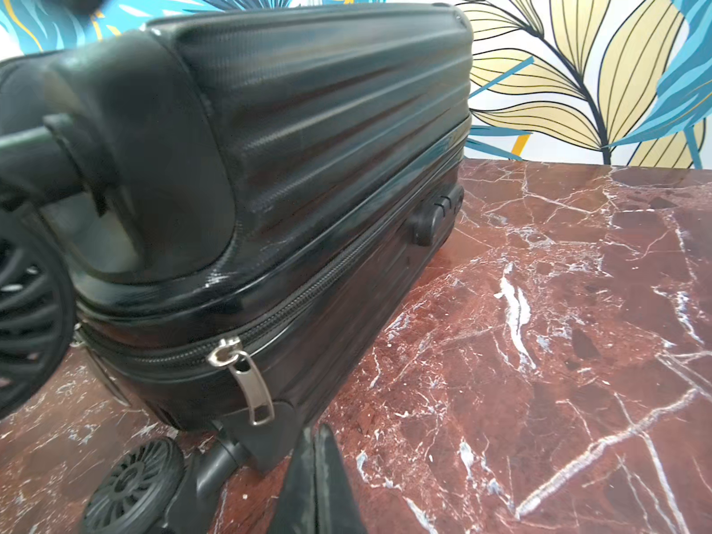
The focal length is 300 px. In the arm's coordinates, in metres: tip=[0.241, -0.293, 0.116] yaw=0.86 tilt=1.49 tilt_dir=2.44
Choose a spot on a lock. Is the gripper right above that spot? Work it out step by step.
Lock: pixel (434, 217)
Where the gripper would land: below the image
Error right in the image ≈ 0.100 m
Error up in the image ≈ 0.183 m
Image right, in the arm's axes = (cos(yaw), sin(yaw)) = (cos(0.86), sin(0.86)) = (0.652, 0.758)
Image up, in the arm's axes = (-sin(yaw), cos(yaw)) = (-0.758, 0.652)
Move = error right * image right + error up * image up = 0.100 * (0.652, 0.758) + 0.183 * (-0.758, 0.652) = (-0.074, 0.195) m
Target = tip + move = (0.241, -0.293) + (-0.074, 0.195) = (0.167, -0.098) m
Length of the move = sqrt((-0.074)^2 + 0.195^2) = 0.209 m
Lined up (within 0.02 m)? 0.209 >= 0.02, so no
